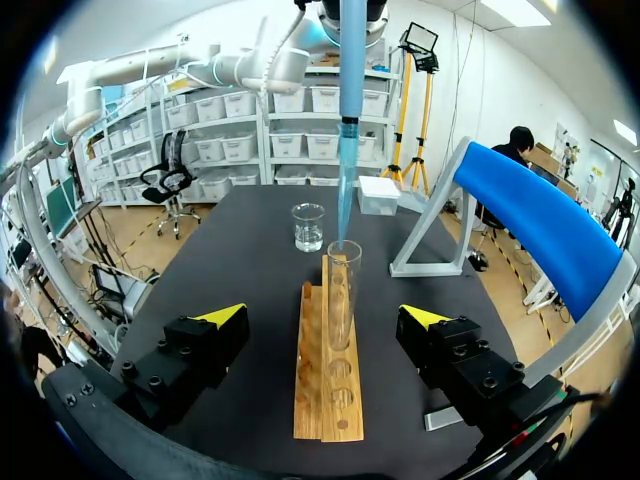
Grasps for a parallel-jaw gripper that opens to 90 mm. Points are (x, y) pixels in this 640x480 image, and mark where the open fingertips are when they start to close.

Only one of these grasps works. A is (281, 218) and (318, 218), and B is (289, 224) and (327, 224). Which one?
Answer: B

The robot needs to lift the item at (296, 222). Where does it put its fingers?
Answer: [[288, 224], [328, 223]]

